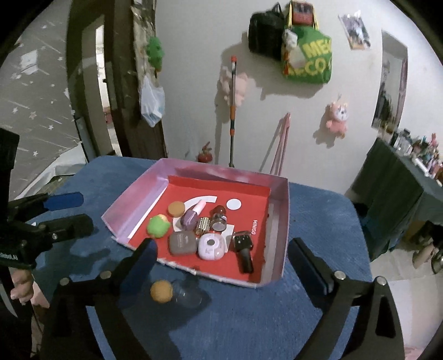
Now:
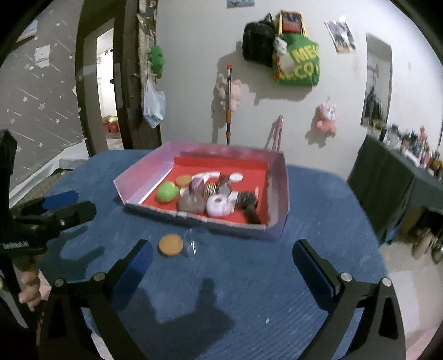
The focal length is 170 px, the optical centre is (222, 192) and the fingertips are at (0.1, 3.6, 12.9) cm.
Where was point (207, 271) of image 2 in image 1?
[196, 320]
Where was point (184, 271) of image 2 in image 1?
[174, 319]
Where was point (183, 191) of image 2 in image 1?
[176, 221]
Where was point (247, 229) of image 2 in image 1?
[239, 284]
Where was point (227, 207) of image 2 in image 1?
[220, 250]
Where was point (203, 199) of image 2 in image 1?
[195, 236]
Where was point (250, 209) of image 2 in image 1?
[245, 253]
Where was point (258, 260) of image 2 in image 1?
[247, 311]
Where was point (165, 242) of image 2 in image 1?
[156, 290]
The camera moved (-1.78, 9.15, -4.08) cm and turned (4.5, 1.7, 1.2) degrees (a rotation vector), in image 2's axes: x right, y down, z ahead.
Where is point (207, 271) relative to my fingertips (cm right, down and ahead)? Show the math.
Match in image 1: (196, 320)
Lens distortion: too large to triangulate
Depth by eye ≈ 22.1 cm
Right of the camera ≈ -2.1 cm
Down from the camera ≈ 11.1 cm
Offset = (right, down, depth) − fingertips = (-2.1, 11.1, 22.1) − (0.1, 3.6, 12.9) = (-2.2, 7.5, 9.2) cm
If I closed now, would that point be between the fingertips? no
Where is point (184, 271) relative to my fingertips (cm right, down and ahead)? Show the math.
Match in image 1: (174, 319)
Lens distortion: too large to triangulate
Depth by eye ≈ 21.8 cm
Right of the camera ≈ -5.3 cm
Down from the camera ≈ 11.2 cm
Offset = (right, down, depth) − fingertips = (-5.3, 11.2, 21.8) − (0.1, 3.6, 12.9) = (-5.4, 7.6, 8.9) cm
If I closed now, would that point be between the fingertips? no
